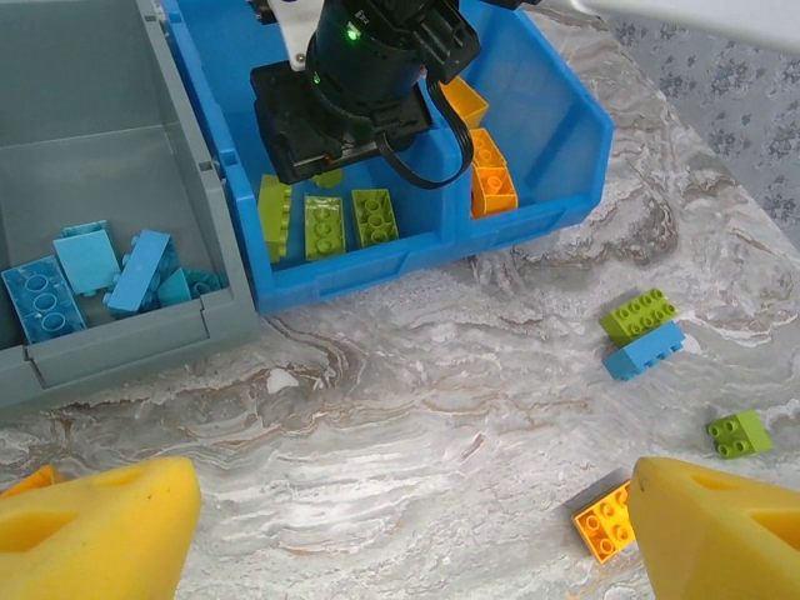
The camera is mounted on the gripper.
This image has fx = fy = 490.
If a crop box centered on the blue lego located at (45,306) were slid until it was centered on the small green brick located at (740,436), would it slide right or left?
a) right b) left
Answer:
a
In a Cartesian frame with y pointing up over the image, would subtracting the y of the blue brick located at (84,250) from the y of the small green brick located at (740,436) give a negative or positive number?
a) negative b) positive
Answer:
a
Filling the blank in 'the small green brick located at (740,436) is to the ___ of the blue lego located at (45,306)', which word makes it false, left or right?
a) left b) right
Answer:
a
